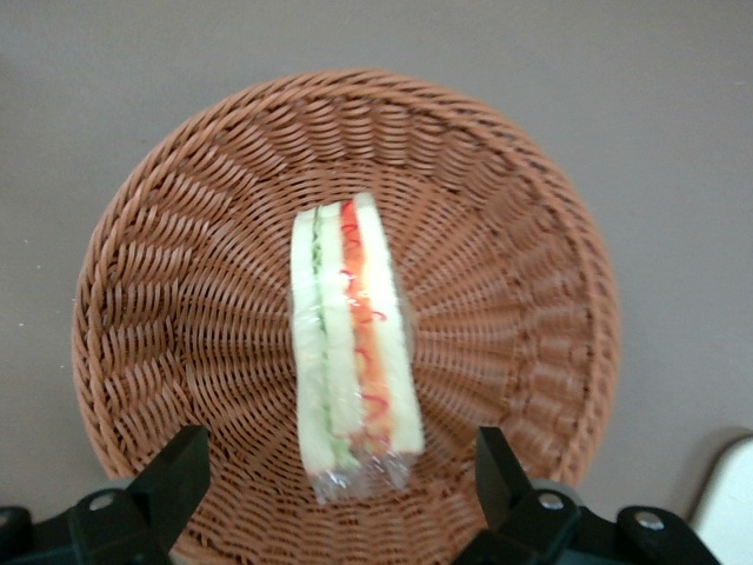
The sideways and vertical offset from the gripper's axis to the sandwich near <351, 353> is 1 millimeter right and 22 millimeters up.
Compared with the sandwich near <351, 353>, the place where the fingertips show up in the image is lower.
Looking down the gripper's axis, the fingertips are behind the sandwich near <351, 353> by 25 millimeters.
